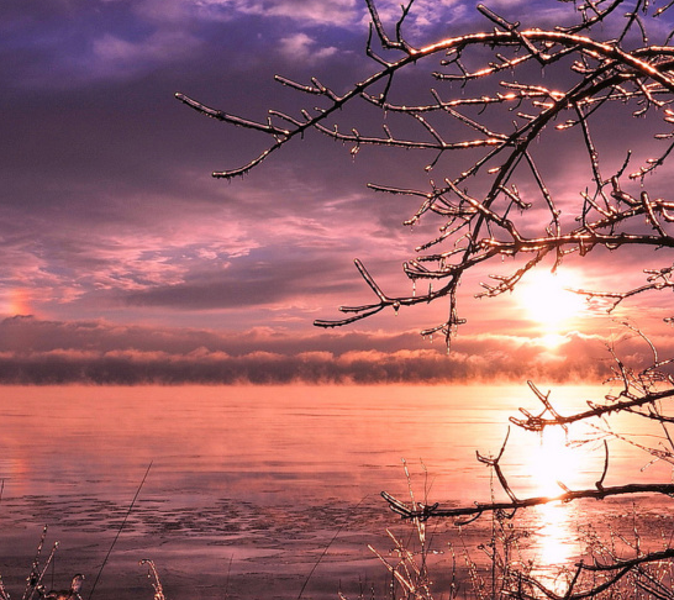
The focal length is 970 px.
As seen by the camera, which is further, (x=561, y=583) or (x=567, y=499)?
(x=561, y=583)

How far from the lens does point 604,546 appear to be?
5.62 meters

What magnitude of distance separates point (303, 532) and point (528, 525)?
3663 mm

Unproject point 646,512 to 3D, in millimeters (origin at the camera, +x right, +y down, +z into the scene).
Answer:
(5430, 3754, 16424)

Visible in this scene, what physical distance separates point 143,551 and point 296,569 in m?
3.28

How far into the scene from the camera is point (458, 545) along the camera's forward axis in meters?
13.0

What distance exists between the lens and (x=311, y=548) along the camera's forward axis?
14.4 metres

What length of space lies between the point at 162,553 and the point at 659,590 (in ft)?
38.2

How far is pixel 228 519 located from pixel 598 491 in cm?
1514

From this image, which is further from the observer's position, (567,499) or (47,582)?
(47,582)

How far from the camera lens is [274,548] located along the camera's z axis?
14643 mm

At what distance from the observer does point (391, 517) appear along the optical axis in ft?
49.8

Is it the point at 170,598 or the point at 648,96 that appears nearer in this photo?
the point at 648,96

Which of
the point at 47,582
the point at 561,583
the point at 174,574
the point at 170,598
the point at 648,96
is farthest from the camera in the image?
the point at 174,574

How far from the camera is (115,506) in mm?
20298

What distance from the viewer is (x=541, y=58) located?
11.8ft

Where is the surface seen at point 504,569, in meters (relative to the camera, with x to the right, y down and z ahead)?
(0.82, 1.33, 4.67)

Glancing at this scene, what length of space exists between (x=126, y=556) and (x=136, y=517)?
4011mm

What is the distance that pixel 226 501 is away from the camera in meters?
21.0

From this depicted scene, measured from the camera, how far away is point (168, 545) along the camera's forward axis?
15528mm

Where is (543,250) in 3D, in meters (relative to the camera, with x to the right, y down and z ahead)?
(0.84, -0.20, 3.86)

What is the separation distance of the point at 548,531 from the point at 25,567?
7.13 meters

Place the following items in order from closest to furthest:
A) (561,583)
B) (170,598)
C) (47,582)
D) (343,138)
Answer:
(343,138) < (47,582) < (561,583) < (170,598)
